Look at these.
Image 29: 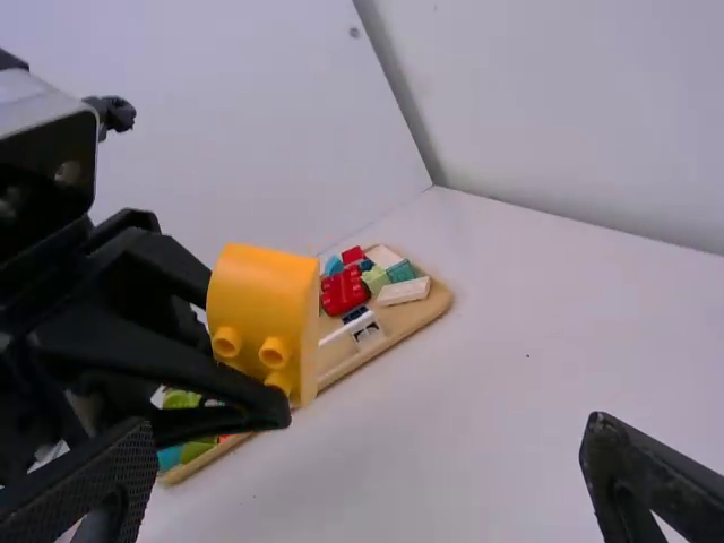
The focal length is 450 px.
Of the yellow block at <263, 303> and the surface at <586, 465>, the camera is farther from the yellow block at <263, 303>.
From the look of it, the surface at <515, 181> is 0.638 m from the camera.
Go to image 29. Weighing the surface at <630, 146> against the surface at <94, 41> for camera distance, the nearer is the surface at <630, 146>.
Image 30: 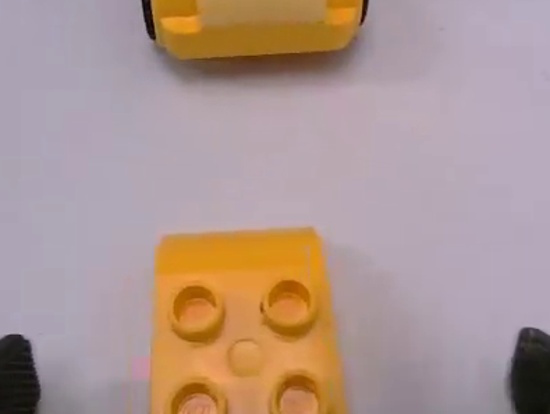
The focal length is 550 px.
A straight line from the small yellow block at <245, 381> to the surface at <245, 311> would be 0.011 m long.
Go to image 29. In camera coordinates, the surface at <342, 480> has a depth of 0.354 m.
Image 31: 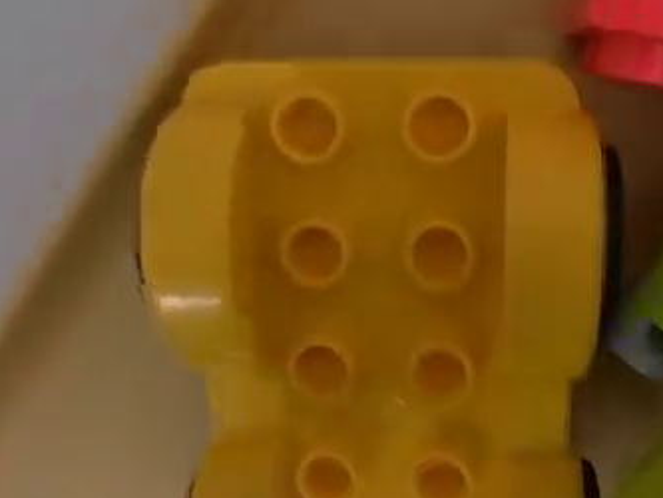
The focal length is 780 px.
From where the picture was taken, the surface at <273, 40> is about 0.124 m away.
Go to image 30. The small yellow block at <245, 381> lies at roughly 0.089 m from the camera.
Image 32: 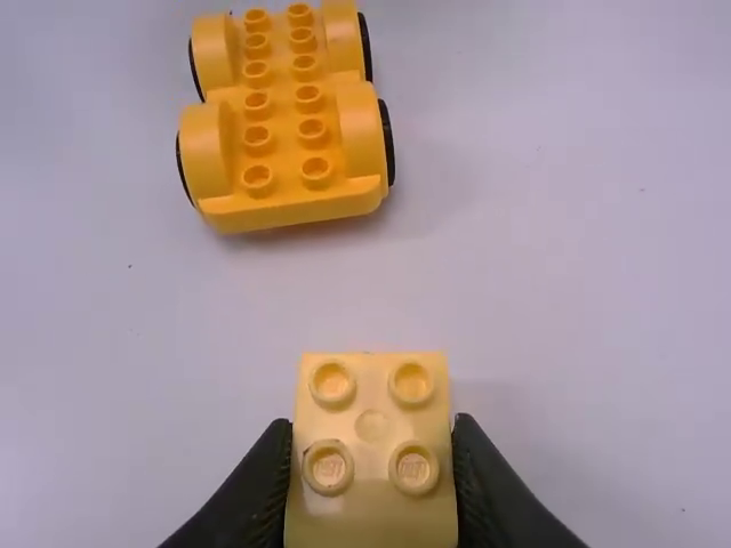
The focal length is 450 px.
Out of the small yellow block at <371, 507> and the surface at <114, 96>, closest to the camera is the small yellow block at <371, 507>.
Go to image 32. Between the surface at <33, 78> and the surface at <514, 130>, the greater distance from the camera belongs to the surface at <33, 78>.
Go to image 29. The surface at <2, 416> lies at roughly 0.144 m from the camera.
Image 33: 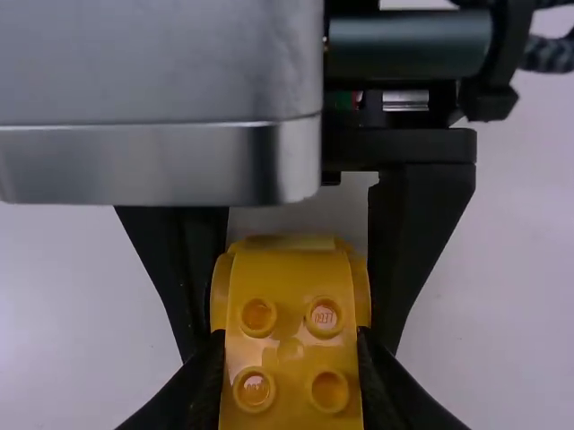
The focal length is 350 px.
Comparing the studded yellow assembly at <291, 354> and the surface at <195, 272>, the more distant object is the surface at <195, 272>.
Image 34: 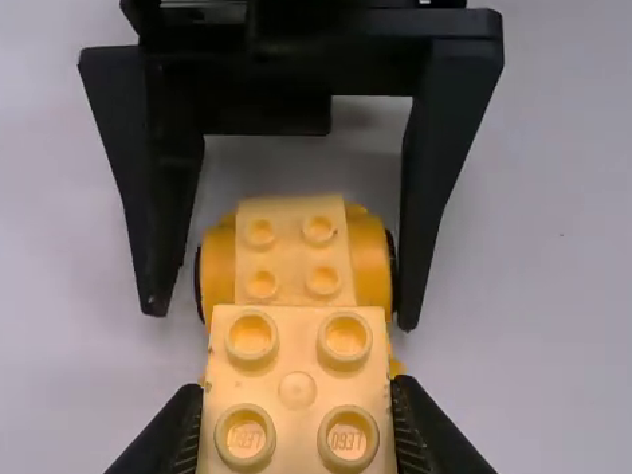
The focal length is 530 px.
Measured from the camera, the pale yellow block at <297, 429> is 0.084 m away.
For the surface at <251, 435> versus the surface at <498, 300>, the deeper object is the surface at <498, 300>.
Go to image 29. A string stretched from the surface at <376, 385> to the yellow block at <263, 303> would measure 0.317 m.
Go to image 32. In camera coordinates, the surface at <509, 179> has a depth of 0.146 m.
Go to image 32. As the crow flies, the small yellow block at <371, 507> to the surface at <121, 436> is 0.068 m.
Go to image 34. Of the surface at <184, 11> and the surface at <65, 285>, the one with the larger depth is the surface at <65, 285>.
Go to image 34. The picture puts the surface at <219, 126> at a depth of 0.194 m.
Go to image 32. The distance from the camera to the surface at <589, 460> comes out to 0.102 m.
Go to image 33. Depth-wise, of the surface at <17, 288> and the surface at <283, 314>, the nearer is the surface at <283, 314>.
